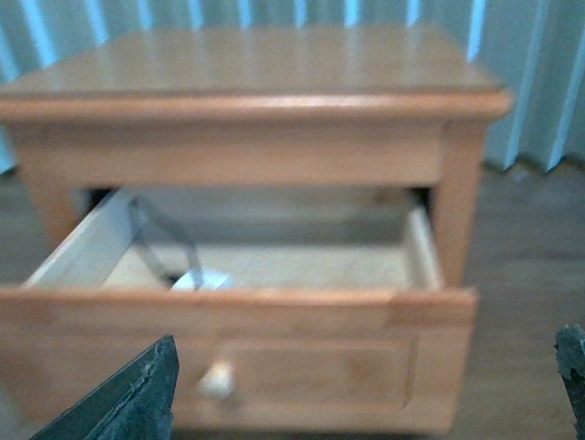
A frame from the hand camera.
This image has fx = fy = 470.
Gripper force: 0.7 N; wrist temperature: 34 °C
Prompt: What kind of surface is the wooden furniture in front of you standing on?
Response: It is standing on a greyish-brown floor.

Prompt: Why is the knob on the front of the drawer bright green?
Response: The knob isn't bright green; it is a pale, light wood colour.

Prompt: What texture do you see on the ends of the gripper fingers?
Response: The dark gripper fingers have a ridged texture.

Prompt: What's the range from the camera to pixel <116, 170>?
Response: about 46.8 cm

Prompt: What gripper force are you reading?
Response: The gripper force reads 0.7 N.

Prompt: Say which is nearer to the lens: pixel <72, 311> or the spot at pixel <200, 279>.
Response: pixel <72, 311>

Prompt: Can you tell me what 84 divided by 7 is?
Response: 84 divided by 7 is 12.

